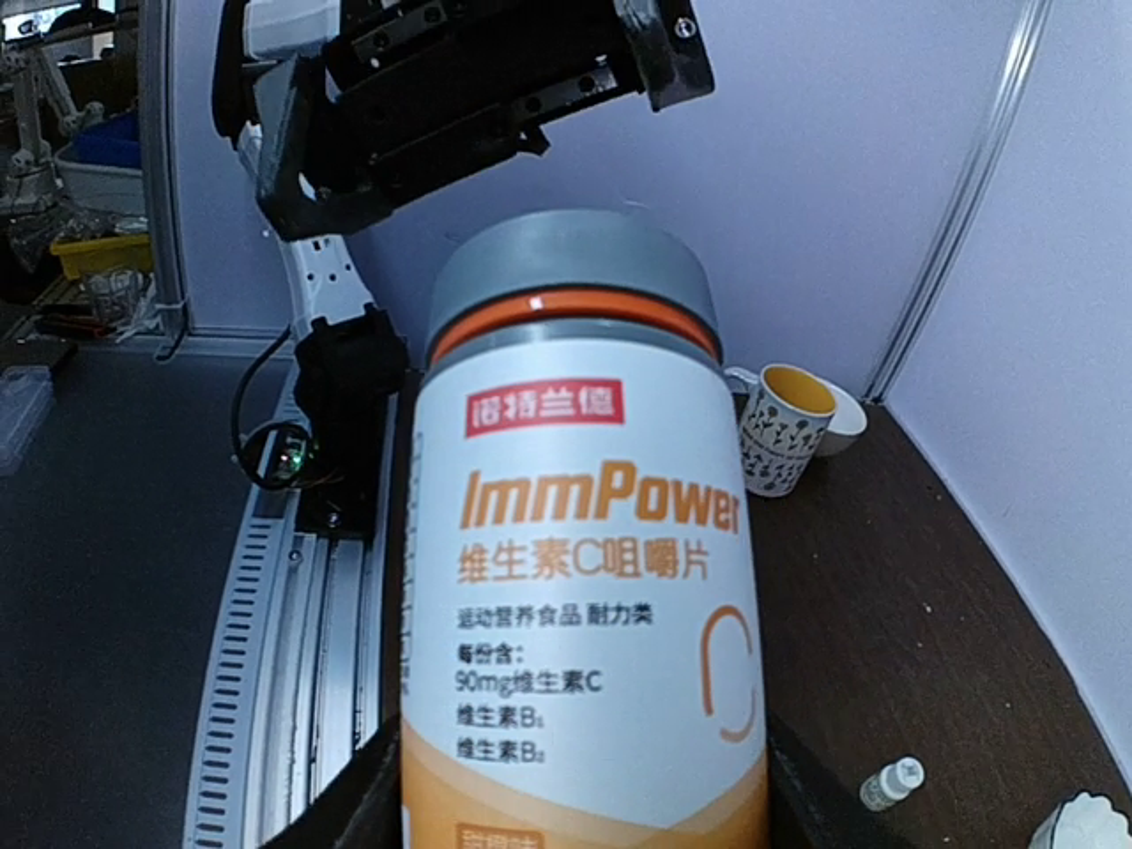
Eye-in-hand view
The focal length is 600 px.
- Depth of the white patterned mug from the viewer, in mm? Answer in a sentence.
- The picture puts the white patterned mug at a depth of 553 mm.
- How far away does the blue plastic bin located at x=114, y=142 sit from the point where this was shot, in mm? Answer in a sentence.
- The blue plastic bin located at x=114, y=142 has a depth from the camera of 592 mm.
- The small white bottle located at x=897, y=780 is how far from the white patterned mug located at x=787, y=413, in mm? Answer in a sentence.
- The white patterned mug located at x=787, y=413 and the small white bottle located at x=897, y=780 are 346 mm apart.
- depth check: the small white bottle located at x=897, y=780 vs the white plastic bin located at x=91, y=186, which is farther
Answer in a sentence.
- From the camera's viewpoint, the farther of the small white bottle located at x=897, y=780 and the white plastic bin located at x=91, y=186 is the white plastic bin.
